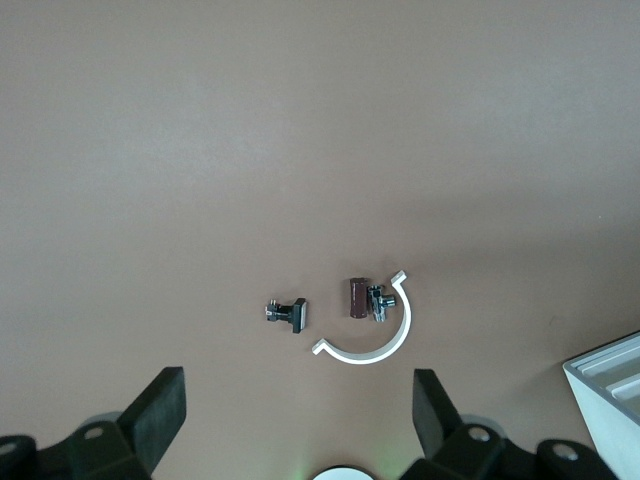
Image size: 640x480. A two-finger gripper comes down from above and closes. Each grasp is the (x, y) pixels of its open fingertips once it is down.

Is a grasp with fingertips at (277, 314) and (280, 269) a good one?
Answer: No

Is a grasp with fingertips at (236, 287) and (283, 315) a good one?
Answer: No

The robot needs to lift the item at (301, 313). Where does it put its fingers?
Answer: [[281, 297], [297, 335]]

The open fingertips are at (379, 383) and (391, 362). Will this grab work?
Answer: No

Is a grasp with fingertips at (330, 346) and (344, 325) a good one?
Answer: No

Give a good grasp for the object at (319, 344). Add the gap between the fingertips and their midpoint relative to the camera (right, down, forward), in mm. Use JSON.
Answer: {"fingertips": [[387, 329], [405, 346]], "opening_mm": 43, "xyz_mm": [123, 157, 650]}

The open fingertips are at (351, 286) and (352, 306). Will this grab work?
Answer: No

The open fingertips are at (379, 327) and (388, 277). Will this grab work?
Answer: No

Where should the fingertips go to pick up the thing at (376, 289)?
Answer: [[367, 272], [371, 323]]

